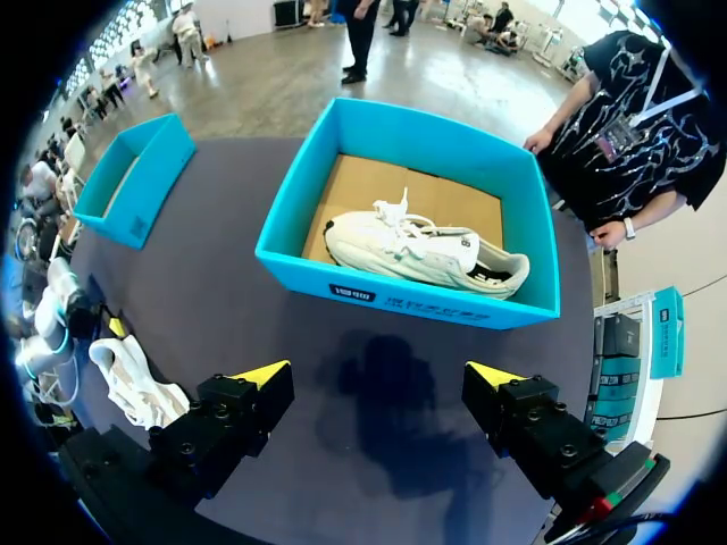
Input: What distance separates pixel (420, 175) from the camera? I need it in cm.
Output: 43.9 cm or so.
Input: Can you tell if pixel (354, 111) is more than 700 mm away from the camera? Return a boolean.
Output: false
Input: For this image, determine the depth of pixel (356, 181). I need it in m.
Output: 0.417 m.
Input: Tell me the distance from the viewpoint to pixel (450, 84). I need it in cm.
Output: About 194.6 cm from the camera.
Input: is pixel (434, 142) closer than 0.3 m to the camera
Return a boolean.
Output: false
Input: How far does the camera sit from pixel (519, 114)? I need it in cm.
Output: 197.9 cm, roughly.
